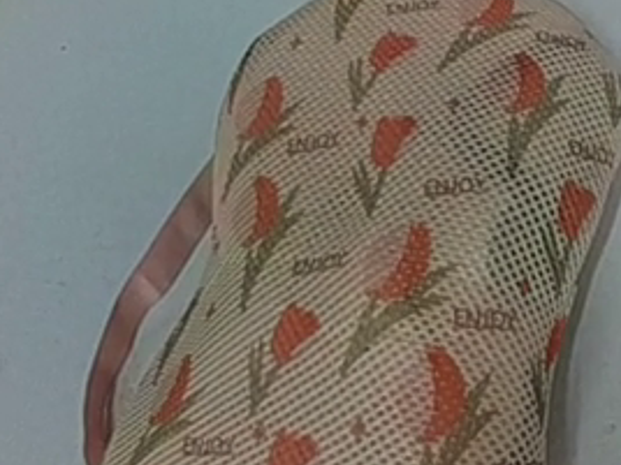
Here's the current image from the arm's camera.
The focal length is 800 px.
### Depth of the spot at x=596, y=123 from the viewer (millimeters)? Format: JSON
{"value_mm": 280}

### Distance, the spot at x=432, y=320 to the spot at x=490, y=313 (millimeters)? Format: JSON
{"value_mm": 19}

### For this image, is the spot at x=353, y=271 less than 180 millimetres away from the camera? Format: JSON
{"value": false}

